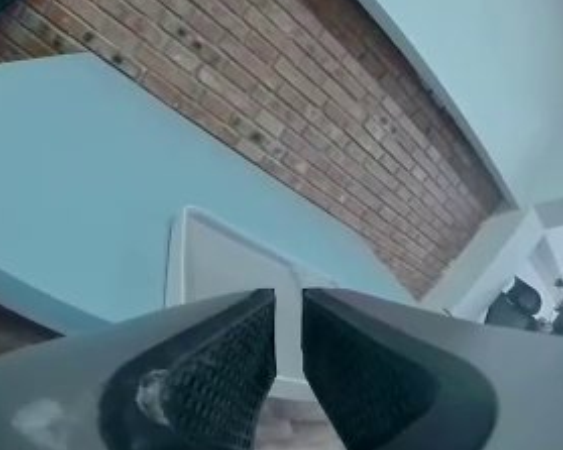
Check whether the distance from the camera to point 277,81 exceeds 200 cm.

no

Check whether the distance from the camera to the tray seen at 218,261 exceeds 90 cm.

no

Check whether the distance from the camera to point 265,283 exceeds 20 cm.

yes

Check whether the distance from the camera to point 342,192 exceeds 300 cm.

no

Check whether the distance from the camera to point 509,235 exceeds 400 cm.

no

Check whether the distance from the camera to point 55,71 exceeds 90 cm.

no

